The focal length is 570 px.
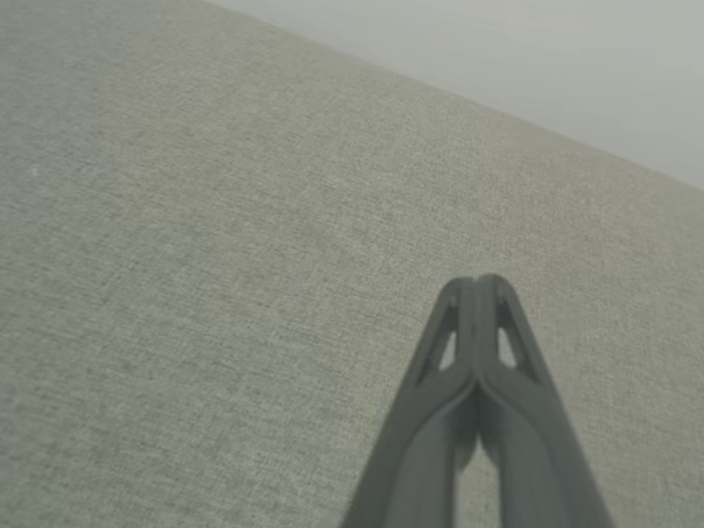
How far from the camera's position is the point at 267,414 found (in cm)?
20.6

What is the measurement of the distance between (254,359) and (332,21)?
0.534 meters

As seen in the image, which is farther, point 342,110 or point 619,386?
point 342,110

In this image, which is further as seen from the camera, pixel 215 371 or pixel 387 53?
pixel 387 53

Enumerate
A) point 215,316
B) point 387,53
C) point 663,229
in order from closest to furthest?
point 215,316 → point 663,229 → point 387,53

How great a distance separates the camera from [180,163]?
0.962 feet

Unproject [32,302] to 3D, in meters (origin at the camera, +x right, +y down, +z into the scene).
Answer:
(-0.106, 0.013, 0.225)

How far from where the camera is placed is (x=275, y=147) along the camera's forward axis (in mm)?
319

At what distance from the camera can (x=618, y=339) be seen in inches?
9.99

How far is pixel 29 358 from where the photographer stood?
21.0 cm

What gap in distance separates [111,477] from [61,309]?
6.6 cm

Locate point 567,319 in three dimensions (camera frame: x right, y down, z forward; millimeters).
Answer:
(101, 27, 257)

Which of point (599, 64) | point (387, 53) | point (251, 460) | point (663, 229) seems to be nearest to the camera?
point (251, 460)

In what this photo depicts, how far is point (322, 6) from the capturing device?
2.137 ft

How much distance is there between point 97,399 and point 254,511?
0.201 feet

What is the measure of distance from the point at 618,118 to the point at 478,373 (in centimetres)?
61.3

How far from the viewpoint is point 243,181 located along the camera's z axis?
29.2 centimetres

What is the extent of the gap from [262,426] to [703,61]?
0.576 metres

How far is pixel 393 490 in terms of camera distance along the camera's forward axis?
65 mm

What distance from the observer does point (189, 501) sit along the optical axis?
18.5cm

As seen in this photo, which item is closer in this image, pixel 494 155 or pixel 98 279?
pixel 98 279

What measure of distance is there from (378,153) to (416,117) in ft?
0.231

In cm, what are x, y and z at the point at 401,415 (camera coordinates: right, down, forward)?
(0.7, 2.0, 7.6)
